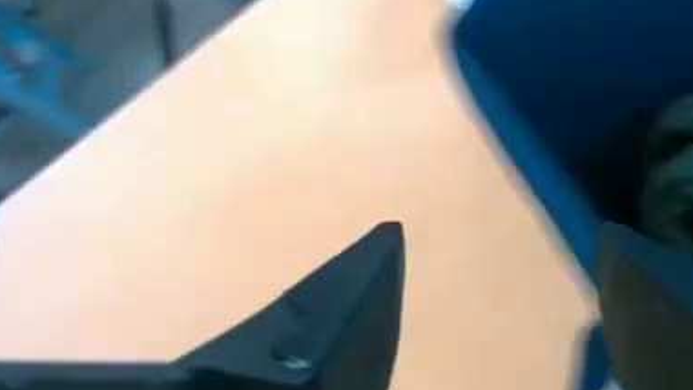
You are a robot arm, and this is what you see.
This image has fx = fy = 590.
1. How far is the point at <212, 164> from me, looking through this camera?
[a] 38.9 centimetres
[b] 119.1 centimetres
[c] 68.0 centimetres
[c] 68.0 centimetres
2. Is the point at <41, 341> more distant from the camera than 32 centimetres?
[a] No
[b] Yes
[b] Yes
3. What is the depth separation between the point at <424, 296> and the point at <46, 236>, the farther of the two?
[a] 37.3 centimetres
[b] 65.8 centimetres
[a] 37.3 centimetres
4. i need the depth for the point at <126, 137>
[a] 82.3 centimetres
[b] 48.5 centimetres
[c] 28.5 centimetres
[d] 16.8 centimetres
[a] 82.3 centimetres
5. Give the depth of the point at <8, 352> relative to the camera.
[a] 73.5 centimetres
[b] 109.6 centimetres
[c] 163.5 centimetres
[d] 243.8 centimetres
[a] 73.5 centimetres
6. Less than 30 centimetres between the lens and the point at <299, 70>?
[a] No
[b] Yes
[a] No
